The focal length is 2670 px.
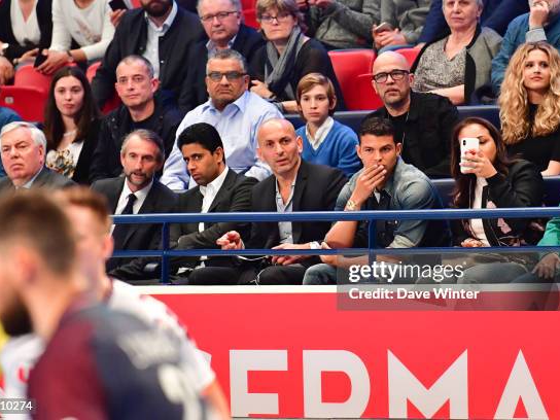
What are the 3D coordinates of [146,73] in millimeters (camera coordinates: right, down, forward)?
(-980, -1003, 19625)

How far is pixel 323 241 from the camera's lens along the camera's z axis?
1612 centimetres

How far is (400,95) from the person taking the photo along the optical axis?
17.8 m

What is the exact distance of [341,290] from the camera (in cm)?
1560

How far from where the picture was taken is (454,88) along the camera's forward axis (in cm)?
1900

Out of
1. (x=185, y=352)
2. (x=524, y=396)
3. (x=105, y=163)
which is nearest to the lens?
(x=185, y=352)

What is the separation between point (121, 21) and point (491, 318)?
282 inches

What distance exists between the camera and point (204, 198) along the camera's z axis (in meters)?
17.2

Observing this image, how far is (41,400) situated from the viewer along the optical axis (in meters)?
6.79

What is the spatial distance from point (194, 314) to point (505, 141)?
2560 millimetres

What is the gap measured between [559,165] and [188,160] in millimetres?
2406

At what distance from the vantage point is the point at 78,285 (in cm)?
686

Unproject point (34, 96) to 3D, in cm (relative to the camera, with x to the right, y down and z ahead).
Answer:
(-209, -97, 2267)

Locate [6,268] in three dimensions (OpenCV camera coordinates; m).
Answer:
(-0.68, 0.15, 6.67)

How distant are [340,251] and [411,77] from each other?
3.53m

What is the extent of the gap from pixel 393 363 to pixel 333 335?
409 millimetres

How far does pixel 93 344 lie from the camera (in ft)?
21.9

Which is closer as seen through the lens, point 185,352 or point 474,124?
point 185,352

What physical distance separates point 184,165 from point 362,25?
3889 mm

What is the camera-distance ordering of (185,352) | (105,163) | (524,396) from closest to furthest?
(185,352) → (524,396) → (105,163)

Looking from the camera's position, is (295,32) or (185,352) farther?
(295,32)

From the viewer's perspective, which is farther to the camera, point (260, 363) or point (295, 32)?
point (295, 32)

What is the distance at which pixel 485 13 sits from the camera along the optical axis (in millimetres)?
20844
